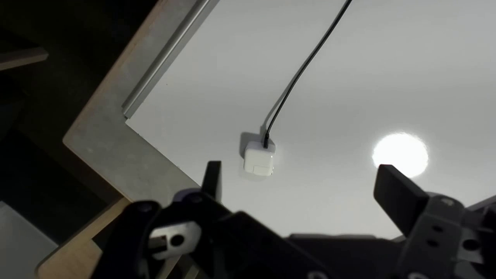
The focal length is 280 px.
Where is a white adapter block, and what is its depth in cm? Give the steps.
Position in the image: (259, 155)
Opposite edges: (257, 174), (260, 142)
Size in pixels = sqrt((260 - 257)^2 + (174 - 142)^2) = 32 px
Real size: about 5.0 cm
Distance = focal length * real size / size in pixels = 280 * 5.0 / 32 = 43.8 cm
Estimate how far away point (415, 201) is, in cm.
12.5
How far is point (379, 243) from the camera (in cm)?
9.4
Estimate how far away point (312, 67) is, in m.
0.381
